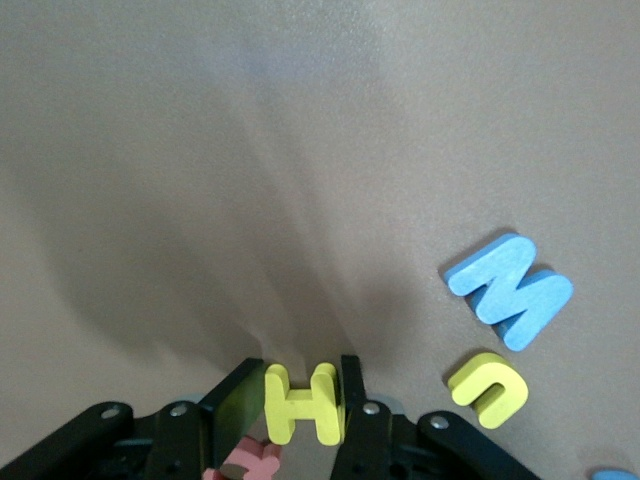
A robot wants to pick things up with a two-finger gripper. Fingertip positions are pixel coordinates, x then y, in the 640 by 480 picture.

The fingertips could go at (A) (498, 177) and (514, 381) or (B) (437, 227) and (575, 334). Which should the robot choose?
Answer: B

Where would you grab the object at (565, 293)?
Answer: [[433, 208], [579, 360]]

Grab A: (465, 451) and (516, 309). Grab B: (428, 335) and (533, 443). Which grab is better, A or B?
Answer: B

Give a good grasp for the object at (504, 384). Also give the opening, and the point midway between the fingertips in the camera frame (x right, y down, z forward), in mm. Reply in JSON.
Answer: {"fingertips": [[446, 346], [530, 421]], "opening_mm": 46, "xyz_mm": [64, 54, 150]}

